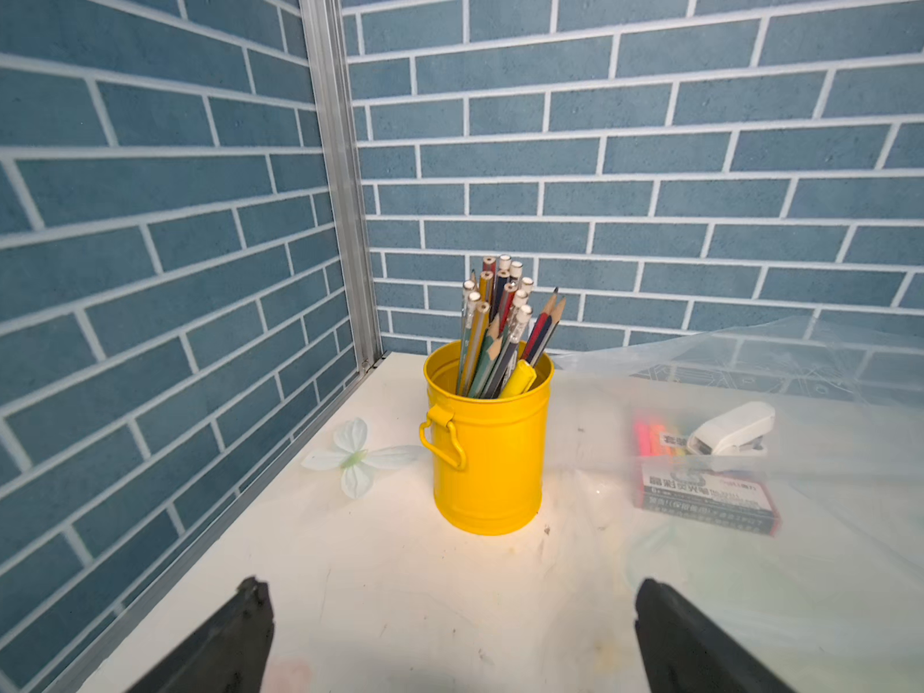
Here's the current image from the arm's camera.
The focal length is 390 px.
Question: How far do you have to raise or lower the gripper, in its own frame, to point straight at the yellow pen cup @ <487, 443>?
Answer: Down 6.6 cm

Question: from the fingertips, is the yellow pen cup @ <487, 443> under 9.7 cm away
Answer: Nope

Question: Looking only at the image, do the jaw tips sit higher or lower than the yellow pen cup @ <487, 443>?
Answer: Lower

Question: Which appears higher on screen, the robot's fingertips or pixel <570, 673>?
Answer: The robot's fingertips

